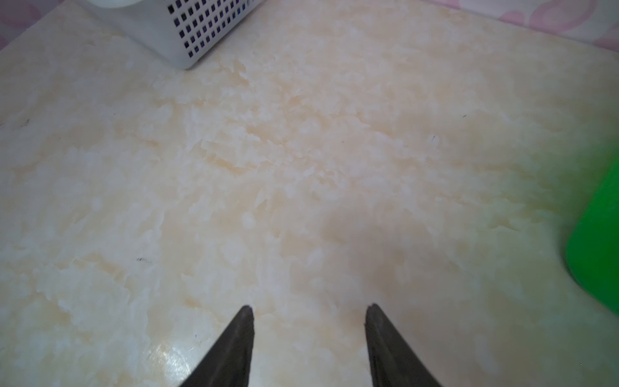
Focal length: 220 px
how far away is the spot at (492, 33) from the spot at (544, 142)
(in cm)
The spot at (544, 142) and the spot at (492, 33) are 16.2 cm apart.

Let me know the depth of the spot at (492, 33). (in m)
Looking through the camera, the spot at (492, 33) is about 0.290 m away.

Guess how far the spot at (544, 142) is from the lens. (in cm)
In this image, the depth of the spot at (544, 142) is roughly 23.1 cm.

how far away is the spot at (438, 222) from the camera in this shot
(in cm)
The distance between the lens and the spot at (438, 222) is 21.0 cm.

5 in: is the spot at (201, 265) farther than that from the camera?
Yep

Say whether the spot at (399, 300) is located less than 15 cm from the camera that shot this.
Nope

